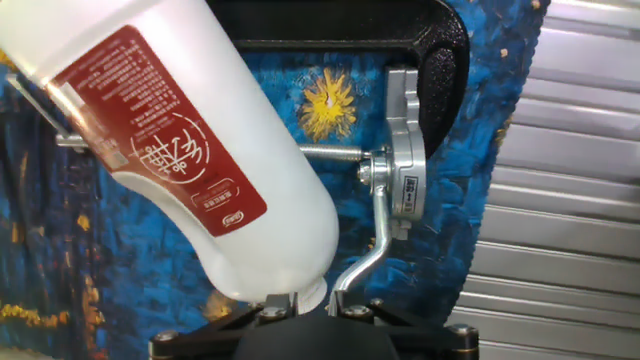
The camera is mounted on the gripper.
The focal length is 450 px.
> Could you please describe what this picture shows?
A white bottle with a reddish label lies beside a black and silver metal tool on a blue and yellow painterly surface, with a ridged silvery surface to the right and dark gripper fingers at the bottom edge.
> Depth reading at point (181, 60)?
25.2 centimeters
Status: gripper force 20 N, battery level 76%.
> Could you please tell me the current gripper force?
The gripper force is 20 N.
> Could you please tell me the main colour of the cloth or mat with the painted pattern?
Mostly blue
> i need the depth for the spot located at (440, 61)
34.0 centimeters
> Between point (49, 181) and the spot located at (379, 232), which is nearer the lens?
the spot located at (379, 232)
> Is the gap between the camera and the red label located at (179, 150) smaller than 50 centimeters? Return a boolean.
true
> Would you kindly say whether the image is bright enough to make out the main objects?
Yes, it is bright enough
